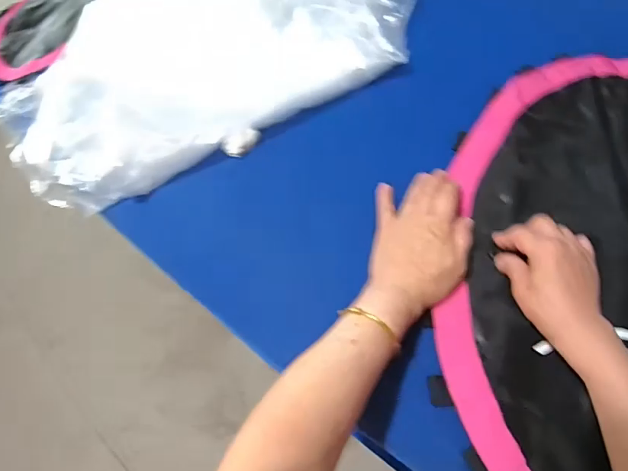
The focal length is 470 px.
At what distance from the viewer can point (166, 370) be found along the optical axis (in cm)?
106.8

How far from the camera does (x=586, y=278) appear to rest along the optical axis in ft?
1.267

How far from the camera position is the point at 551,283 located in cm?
38.9

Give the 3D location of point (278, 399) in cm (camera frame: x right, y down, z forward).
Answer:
(-2.8, 12.6, 34.8)

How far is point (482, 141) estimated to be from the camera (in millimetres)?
553

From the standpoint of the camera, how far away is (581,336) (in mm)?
361

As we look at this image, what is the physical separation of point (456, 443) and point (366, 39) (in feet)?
1.766

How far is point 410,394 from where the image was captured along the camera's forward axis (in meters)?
0.439

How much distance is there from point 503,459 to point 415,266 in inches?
8.30

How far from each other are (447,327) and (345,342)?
0.415 feet

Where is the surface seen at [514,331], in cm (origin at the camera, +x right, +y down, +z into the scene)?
(20.9, 9.8, 45.2)

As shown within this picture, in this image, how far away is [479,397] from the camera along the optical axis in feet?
1.371

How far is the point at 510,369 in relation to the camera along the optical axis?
431 mm

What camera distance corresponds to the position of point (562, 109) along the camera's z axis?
56.9cm

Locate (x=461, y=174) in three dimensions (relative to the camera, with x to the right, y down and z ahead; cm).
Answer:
(17.7, -7.5, 54.4)
